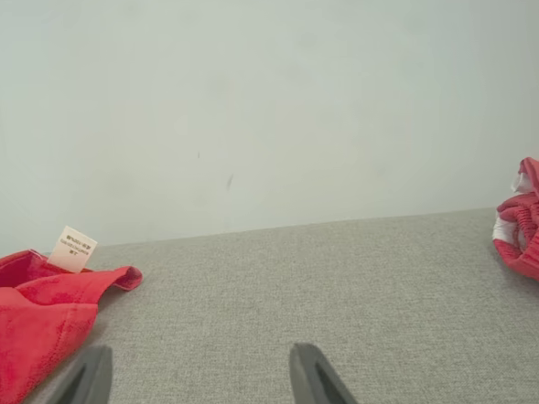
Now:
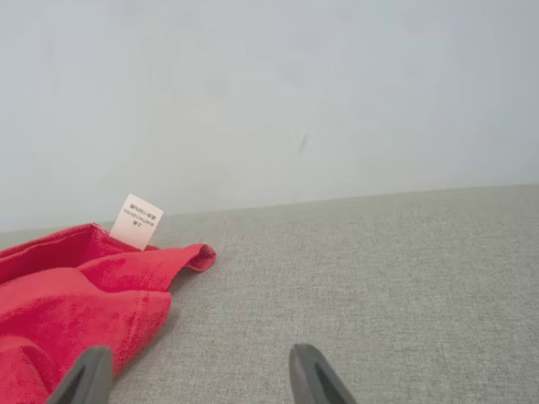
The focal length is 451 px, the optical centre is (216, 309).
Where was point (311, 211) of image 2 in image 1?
[229, 239]
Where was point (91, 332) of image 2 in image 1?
[26, 338]
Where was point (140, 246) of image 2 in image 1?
[76, 270]
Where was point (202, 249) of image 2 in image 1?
[129, 271]
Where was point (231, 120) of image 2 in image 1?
[164, 162]
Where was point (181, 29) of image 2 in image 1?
[116, 83]
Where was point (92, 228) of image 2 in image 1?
[31, 254]
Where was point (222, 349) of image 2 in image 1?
[142, 351]
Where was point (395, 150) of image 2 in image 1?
[308, 188]
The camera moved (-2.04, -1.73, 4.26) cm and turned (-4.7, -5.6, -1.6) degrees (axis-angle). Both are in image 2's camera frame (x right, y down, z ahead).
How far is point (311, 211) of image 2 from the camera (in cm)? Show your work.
Match in image 1: (229, 239)
Lens distortion: small
Without the rotation = (229, 239) rotated by (4.7, 5.6, 1.6) degrees = (277, 201)
Disparity in x = 277 - 311 = -34 px
Pixels from centre = 277 - 216 = 61 px
Depth = (focal length * move right - pixels from centre * move ahead) / disparity = (451 * (-2.04) - 61 * 4.26) / (-34) = (-920.04 - 259.86) / (-34) = -1179.9 / (-34) = 34.7 cm
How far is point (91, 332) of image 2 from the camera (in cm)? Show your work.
Match in image 1: (26, 338)
Lens distortion: small
Without the rotation = (26, 338) rotated by (4.7, 5.6, 1.6) degrees = (76, 296)
Disparity in y = 296 - 332 = -36 px
Pixels from centre = 296 - 309 = -13 px
Depth = (focal length * move down - pixels from centre * move ahead) / disparity = (451 * (-1.73) - (-13) * 4.26) / (-36) = (-780.23 - (-55.38)) / (-36) = -724.85 / (-36) = 20.1 cm
